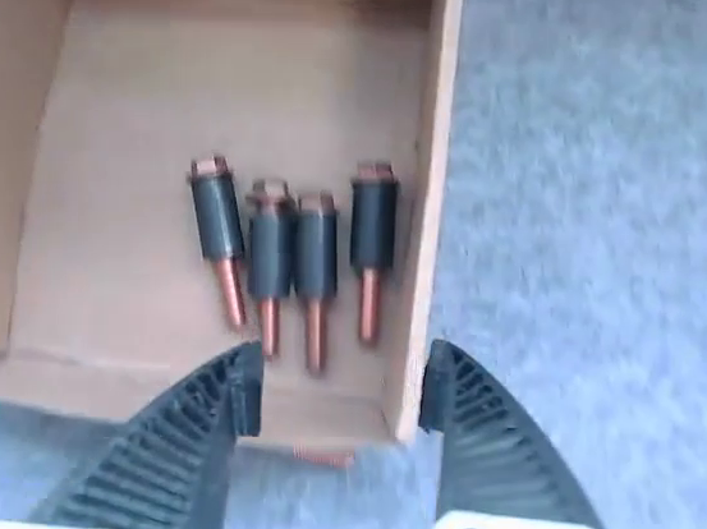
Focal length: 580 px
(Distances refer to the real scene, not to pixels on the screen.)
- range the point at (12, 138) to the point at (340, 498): 20.9 centimetres
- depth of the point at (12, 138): 24.3 centimetres
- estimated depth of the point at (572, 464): 24.4 centimetres
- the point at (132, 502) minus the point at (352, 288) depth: -16.4 centimetres
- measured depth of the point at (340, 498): 25.2 centimetres
